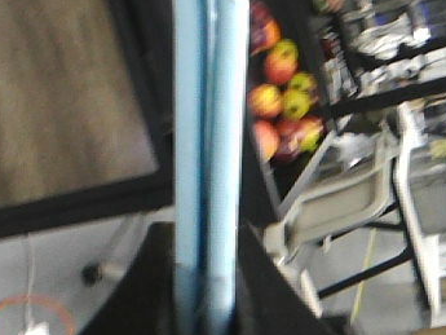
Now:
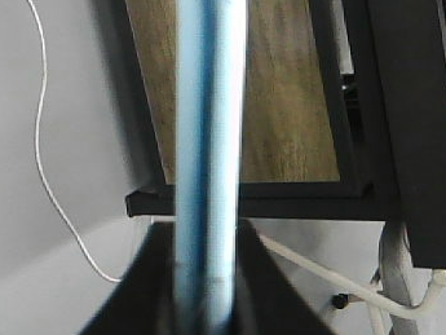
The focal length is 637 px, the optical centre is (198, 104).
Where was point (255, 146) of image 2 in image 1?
[76, 154]
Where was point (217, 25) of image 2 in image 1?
moved
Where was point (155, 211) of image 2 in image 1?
out of view
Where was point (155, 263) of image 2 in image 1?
on the gripper
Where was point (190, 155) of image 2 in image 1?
moved
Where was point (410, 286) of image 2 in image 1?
hidden
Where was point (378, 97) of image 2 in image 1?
hidden
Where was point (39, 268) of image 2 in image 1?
out of view
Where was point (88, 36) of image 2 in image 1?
out of view
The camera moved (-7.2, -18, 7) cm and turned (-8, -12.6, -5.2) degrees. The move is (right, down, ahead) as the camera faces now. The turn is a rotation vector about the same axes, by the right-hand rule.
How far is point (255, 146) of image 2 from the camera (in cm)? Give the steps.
In image 1: (76, 154)
Lens distortion: small
Without the rotation = (76, 154) rotated by (8, 12.6, 5.2) degrees = (218, 60)
Parallax in y = 60 - 146 = -86 px
Pixels from centre = 60 - 104 = -44 px
Depth = (focal length * move down - pixels from centre * move ahead) / parallax = (637 * (-18) - (-44) * 7) / (-86) = (-11466 - (-308)) / (-86) = -11158 / (-86) = 129.7 cm
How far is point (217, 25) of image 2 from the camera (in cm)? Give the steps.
In image 1: it moved, so can't triangulate
Estimated depth ≈ 8.5 cm
